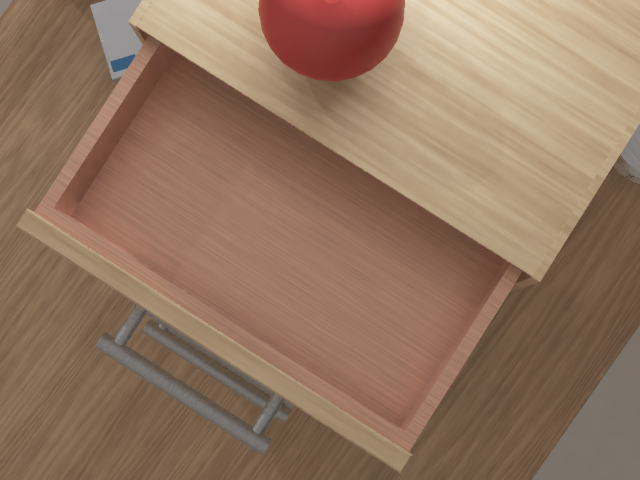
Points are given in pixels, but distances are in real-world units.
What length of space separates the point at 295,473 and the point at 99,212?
0.398 m

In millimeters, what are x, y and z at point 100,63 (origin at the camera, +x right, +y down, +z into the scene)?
(-179, -144, 1321)

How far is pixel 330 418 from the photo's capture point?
0.892 meters

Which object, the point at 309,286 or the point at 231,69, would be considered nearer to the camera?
the point at 231,69

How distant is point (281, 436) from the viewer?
129.9 centimetres

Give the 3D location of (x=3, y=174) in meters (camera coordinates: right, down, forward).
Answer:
(-0.257, -0.053, 1.316)

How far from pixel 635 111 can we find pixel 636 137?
39.0 centimetres

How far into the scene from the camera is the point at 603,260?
1.306 meters

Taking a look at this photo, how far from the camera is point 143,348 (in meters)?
1.305

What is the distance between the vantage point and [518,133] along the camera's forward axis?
2.936 ft

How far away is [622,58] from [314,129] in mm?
175

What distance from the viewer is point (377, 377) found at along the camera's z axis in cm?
96.6

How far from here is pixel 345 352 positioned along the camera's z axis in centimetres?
96.7

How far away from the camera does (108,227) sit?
97.3cm

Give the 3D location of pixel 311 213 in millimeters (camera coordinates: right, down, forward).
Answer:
(-5, -16, 973)

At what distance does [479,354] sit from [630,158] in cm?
19.6

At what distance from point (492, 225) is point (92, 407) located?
516 millimetres

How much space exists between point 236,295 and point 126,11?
0.384 metres

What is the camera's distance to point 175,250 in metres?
0.972

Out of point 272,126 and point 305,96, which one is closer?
point 305,96
